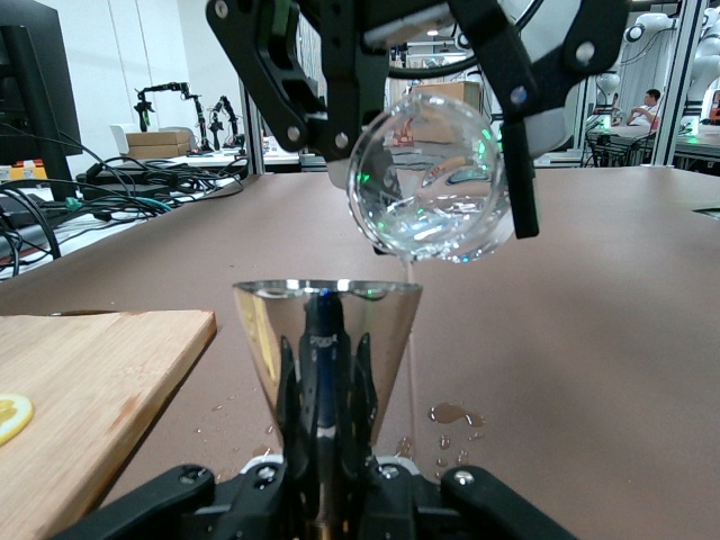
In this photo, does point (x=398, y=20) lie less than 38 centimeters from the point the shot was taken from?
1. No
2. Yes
2
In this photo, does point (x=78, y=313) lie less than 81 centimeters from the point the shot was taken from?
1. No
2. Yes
2
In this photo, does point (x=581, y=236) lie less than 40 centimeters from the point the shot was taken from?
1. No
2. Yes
1
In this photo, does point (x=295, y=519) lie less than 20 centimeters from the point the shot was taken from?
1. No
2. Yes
2
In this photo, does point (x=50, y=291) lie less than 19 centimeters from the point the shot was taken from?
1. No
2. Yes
1
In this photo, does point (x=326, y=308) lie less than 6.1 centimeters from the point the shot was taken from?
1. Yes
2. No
2
